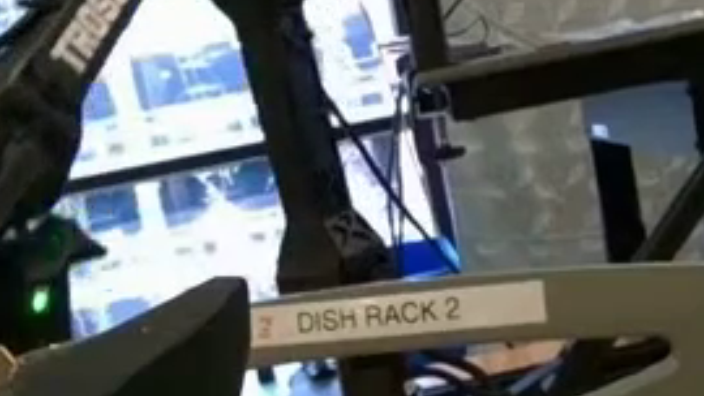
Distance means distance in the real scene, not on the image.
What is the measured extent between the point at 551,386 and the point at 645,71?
1.721 ft

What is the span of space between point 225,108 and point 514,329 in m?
3.162

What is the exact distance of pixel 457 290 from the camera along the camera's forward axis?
0.749 feet

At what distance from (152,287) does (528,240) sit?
1608 millimetres

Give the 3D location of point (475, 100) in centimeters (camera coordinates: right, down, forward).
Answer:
(15.4, -12.0, 102.1)

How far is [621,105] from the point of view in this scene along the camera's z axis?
1.302m

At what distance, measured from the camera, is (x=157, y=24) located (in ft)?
10.807

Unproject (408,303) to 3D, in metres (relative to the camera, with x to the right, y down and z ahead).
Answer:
(0.016, 0.029, 0.234)

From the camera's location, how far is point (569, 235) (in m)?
2.487

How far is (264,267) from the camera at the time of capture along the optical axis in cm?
339.9

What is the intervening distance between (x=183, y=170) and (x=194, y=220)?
197mm

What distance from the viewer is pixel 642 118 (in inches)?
48.18

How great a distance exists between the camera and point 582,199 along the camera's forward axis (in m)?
2.473

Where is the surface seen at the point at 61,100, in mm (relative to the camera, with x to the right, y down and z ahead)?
(-149, -51, 458)

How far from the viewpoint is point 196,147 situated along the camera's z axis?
10.968 ft

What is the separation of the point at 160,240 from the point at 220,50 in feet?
2.547

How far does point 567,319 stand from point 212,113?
3.179 metres

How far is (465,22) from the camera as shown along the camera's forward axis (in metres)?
1.129
